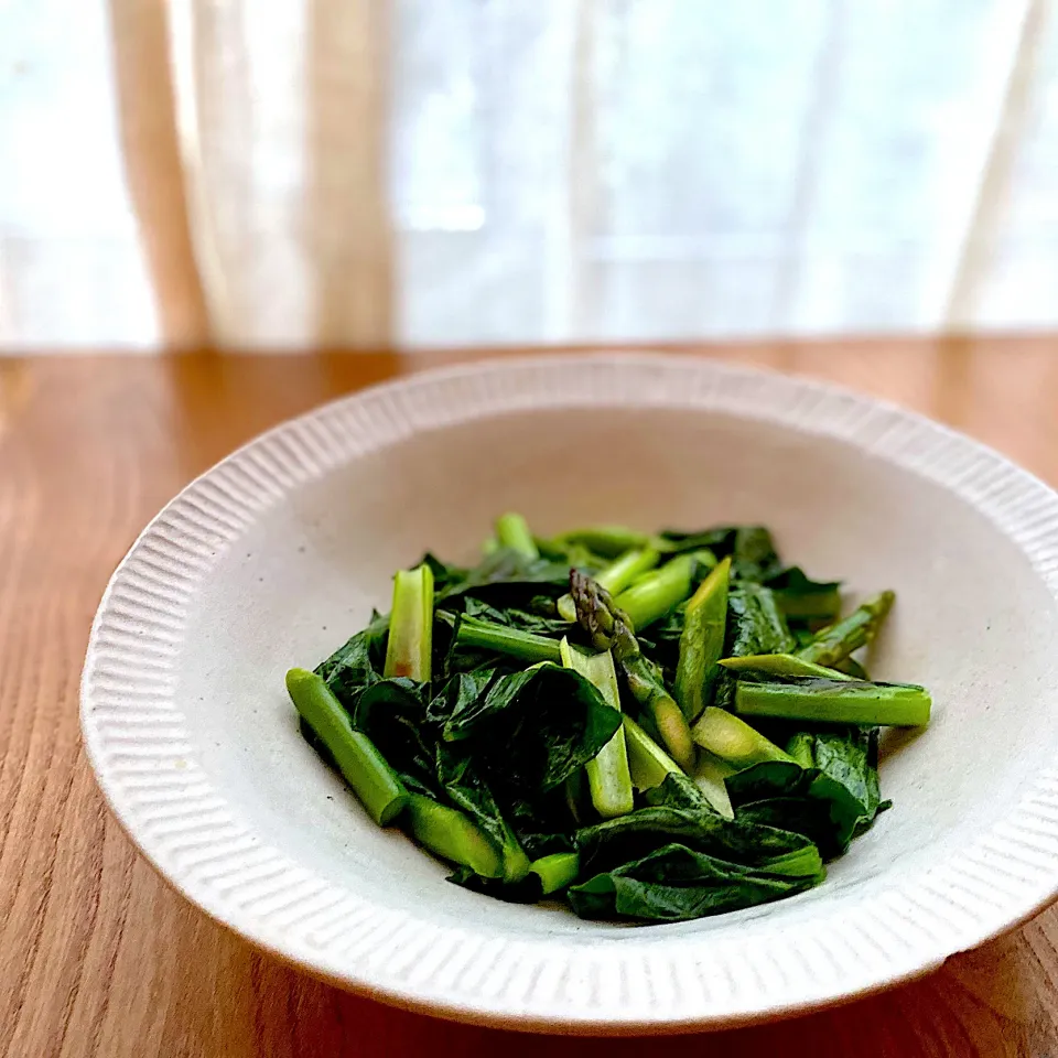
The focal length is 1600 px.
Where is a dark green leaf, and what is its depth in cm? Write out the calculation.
Pixel: (688, 885)
Edges: (569, 896), (822, 874)
Size in pixels = √((822 - 569)² + (896 - 874)²) = 254 px
Actual size ≈ 5.1 cm
Depth = focal length × actual size / size in pixels = 1600 × 5.1 / 254 = 32.1 cm
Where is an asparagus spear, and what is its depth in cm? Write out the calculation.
Pixel: (632, 662)
Edges: (572, 572), (693, 762)
Size in pixels = √((693 - 572)² + (762 - 572)²) = 225 px
Actual size ≈ 5.1 cm
Depth = focal length × actual size / size in pixels = 1600 × 5.1 / 225 = 36.3 cm
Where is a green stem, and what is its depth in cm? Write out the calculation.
Pixel: (837, 701)
Edges: (735, 697), (929, 705)
Size in pixels = √((929 - 735)² + (705 - 697)²) = 194 px
Actual size ≈ 4.3 cm
Depth = focal length × actual size / size in pixels = 1600 × 4.3 / 194 = 35.5 cm
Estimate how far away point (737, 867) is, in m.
0.322
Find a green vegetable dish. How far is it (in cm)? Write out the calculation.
Pixel: (613, 718)
Edges: (295, 704), (926, 722)
Size in pixels = √((926 - 295)² + (722 - 704)²) = 631 px
Actual size ≈ 13.8 cm
Depth = focal length × actual size / size in pixels = 1600 × 13.8 / 631 = 35.0 cm
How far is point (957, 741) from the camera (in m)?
0.351
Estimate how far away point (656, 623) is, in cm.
38.5
